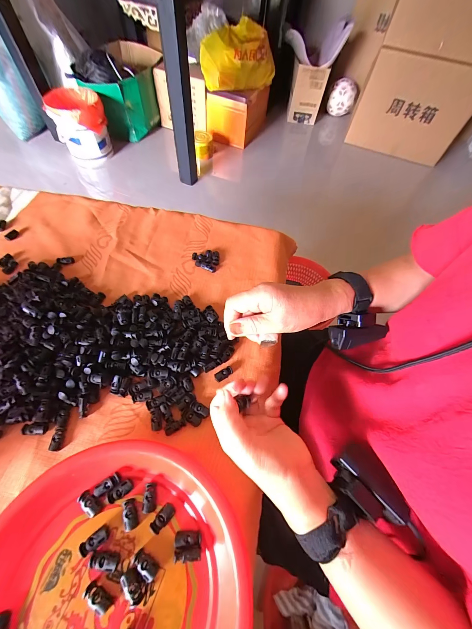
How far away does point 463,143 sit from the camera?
1.733 meters

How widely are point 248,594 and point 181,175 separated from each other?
1.587m

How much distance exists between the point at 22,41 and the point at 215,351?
177.0 centimetres

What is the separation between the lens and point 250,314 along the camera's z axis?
1.012 feet

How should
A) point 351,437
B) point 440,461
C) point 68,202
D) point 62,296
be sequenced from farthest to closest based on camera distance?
point 68,202, point 62,296, point 351,437, point 440,461

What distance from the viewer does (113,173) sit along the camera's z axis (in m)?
1.526

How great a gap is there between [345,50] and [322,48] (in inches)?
6.82

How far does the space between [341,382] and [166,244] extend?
39.3 cm

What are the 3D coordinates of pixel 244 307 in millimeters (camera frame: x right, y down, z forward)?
(11, -8, 300)

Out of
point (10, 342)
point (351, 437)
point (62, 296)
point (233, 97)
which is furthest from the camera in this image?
point (233, 97)

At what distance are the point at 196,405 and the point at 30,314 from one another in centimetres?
27.0

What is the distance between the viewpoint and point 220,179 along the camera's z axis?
1821 millimetres

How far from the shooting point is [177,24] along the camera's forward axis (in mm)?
792

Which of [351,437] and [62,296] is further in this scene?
[62,296]

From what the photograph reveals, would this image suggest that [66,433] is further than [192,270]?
No

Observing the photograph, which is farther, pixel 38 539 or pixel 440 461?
pixel 38 539

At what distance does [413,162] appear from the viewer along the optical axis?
5.966 ft

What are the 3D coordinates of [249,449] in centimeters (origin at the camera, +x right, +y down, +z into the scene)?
(1.2, 12.5, 23.4)

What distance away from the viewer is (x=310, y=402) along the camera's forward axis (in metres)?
0.372

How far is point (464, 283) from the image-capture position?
0.227m

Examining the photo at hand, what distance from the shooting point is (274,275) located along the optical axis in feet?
1.569

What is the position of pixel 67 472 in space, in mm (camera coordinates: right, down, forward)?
(-184, 172, 274)

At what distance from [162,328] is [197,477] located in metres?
0.202
